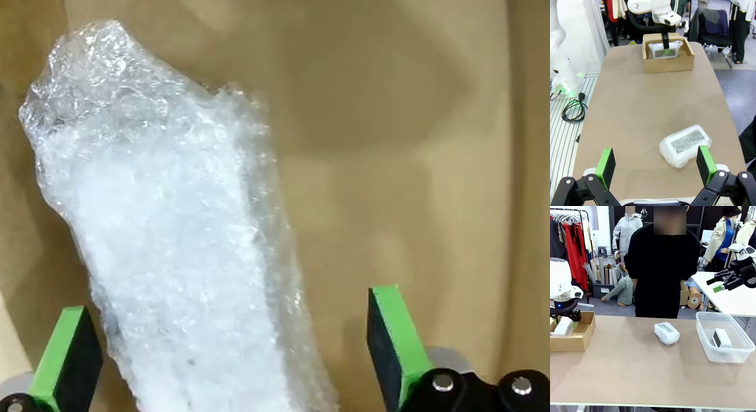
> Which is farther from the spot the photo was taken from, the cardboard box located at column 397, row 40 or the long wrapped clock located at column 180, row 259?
The cardboard box.
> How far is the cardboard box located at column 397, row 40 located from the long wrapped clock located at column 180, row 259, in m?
0.117 meters.
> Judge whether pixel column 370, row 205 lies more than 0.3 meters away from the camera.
No.
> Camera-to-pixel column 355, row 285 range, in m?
0.220 meters.
